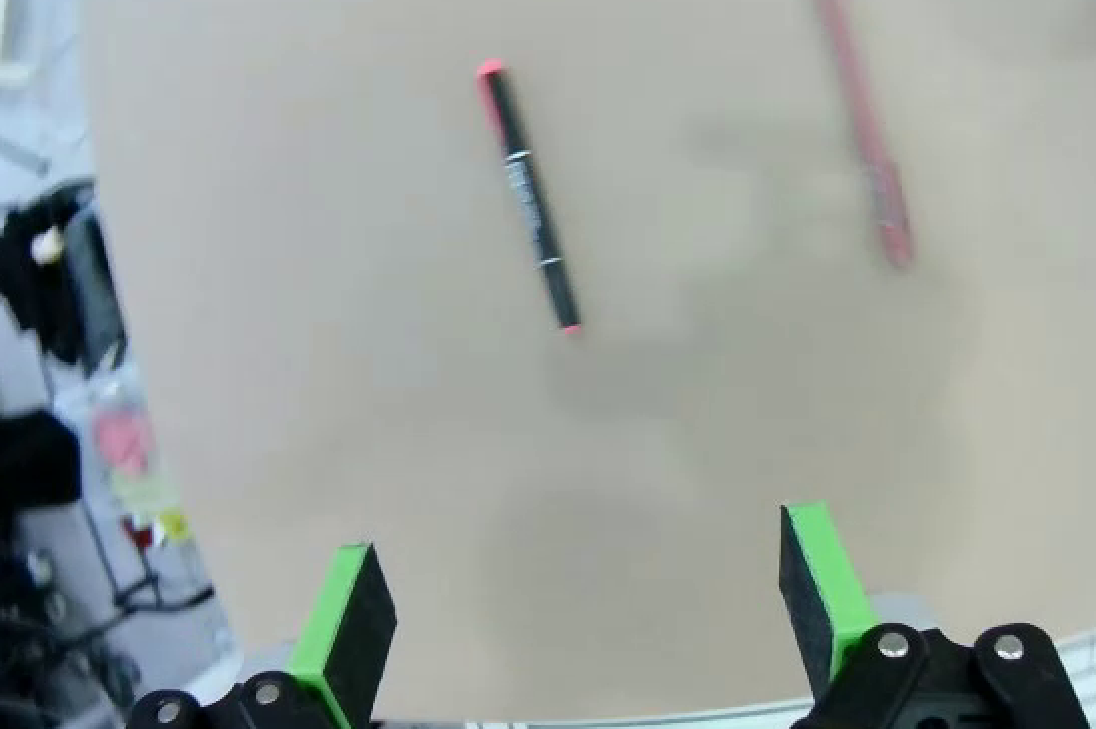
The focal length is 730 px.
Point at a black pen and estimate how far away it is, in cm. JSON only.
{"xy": [491, 77], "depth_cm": 33.0}
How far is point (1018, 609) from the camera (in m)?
0.31
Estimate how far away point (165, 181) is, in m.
0.41
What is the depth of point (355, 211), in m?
0.37
